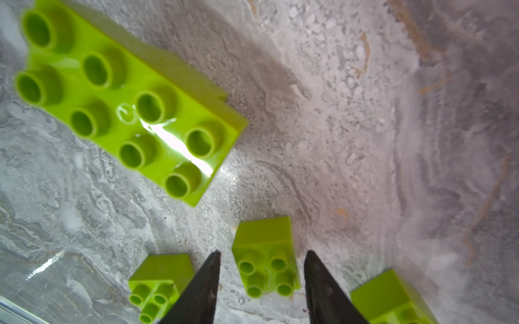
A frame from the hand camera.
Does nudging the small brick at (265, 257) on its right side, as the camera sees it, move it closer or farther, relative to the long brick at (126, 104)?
Closer.
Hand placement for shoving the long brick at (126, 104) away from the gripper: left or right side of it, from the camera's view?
Right.
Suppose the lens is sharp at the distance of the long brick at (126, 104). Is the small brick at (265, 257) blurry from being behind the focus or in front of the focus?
Behind the focus.
